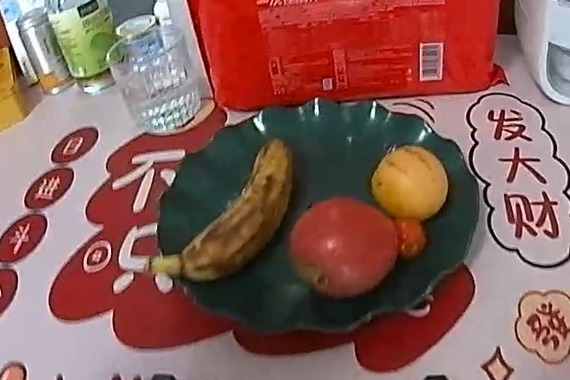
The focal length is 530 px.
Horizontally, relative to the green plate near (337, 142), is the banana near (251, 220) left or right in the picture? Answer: left
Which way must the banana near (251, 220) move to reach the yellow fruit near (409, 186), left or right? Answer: right
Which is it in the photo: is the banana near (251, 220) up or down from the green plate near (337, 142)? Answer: down
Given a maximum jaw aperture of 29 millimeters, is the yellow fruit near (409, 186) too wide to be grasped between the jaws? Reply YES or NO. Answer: YES
